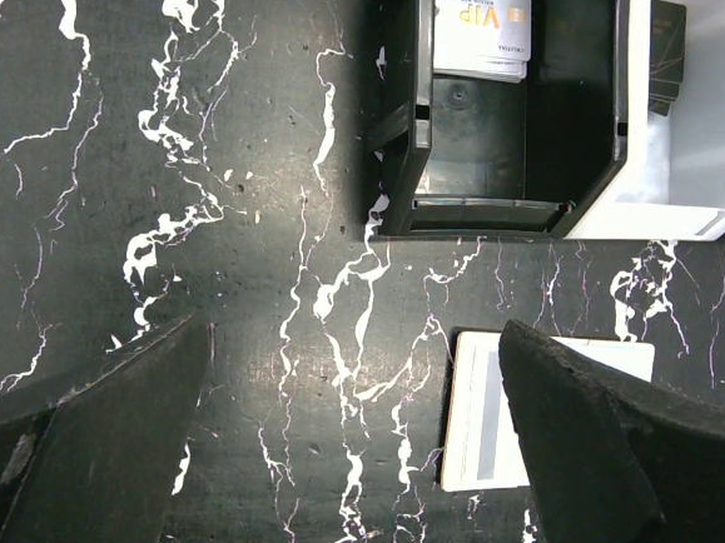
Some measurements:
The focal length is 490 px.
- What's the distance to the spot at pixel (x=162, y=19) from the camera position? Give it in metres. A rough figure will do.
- 0.26 metres, roughly.
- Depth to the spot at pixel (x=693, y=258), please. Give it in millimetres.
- Roughly 369 millimetres from the viewpoint.
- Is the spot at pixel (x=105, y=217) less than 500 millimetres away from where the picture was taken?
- yep
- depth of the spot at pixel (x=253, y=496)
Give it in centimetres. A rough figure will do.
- Maybe 29 centimetres.
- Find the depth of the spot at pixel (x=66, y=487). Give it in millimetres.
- About 78 millimetres from the camera.
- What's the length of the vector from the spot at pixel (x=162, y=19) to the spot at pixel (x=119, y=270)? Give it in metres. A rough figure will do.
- Just about 0.14 metres.
